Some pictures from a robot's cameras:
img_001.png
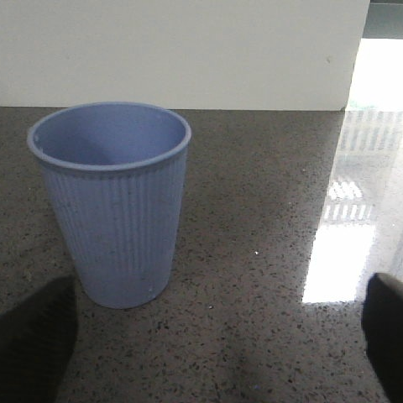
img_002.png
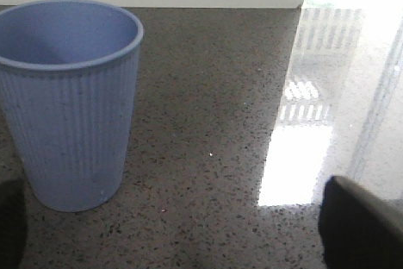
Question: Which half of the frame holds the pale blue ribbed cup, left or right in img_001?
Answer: left

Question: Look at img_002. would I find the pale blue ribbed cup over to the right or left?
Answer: left

